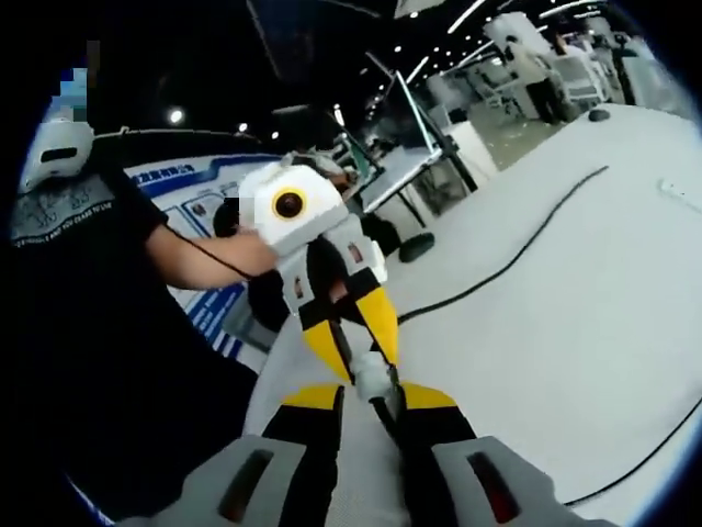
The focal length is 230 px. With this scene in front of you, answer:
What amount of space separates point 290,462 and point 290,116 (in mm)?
1618

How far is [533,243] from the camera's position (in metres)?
0.296

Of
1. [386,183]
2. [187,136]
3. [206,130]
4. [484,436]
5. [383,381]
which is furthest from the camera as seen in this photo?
[206,130]

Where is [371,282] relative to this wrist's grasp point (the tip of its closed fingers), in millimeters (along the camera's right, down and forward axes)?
(3, -55, 35)

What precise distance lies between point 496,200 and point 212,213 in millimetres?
2059

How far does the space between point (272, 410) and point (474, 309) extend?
12.10 inches

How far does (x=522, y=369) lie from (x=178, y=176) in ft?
7.708

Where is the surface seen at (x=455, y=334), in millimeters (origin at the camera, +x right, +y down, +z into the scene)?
(133, 86, 298)

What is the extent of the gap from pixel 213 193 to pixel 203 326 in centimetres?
129.0

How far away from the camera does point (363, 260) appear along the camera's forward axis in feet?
0.561

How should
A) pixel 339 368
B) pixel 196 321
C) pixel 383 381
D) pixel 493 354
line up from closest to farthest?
pixel 383 381 < pixel 339 368 < pixel 493 354 < pixel 196 321

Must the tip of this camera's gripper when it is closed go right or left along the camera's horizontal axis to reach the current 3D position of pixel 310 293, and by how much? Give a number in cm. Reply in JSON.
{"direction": "left", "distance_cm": 4.1}

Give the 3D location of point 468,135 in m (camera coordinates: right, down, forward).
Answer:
(0.868, -1.101, 1.483)

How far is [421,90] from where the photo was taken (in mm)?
3576

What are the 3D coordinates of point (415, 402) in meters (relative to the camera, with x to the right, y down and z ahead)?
(0.021, 0.050, 0.078)

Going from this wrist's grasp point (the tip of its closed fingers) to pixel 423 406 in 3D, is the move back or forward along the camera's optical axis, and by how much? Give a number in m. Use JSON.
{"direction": "back", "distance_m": 0.052}

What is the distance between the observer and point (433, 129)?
0.598 meters

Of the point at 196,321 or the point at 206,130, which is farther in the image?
the point at 206,130

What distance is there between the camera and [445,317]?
33.6cm

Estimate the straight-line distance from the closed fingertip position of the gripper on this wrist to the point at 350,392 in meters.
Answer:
0.232

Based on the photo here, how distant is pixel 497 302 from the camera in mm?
282

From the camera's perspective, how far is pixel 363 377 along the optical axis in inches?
4.19

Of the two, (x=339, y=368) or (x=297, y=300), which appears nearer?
(x=339, y=368)

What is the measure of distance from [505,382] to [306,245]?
0.246m

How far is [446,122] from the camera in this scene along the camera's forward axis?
195.7 cm

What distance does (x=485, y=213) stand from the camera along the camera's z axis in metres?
0.456

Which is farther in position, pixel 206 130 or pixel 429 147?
pixel 206 130
